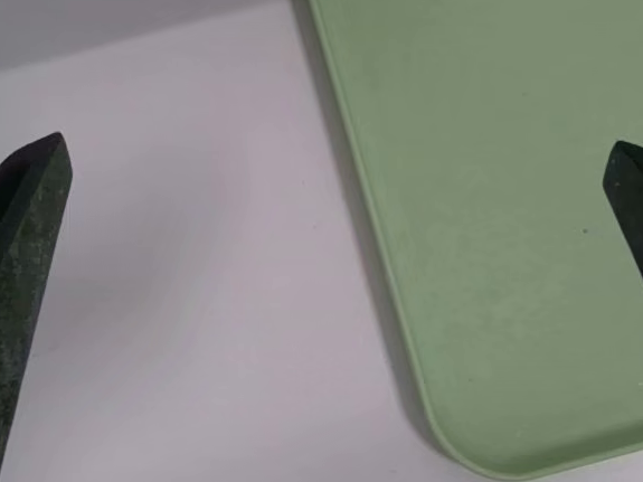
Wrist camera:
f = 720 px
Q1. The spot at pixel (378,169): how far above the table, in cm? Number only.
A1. 0.0

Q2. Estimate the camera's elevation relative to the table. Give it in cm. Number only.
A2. 31.0

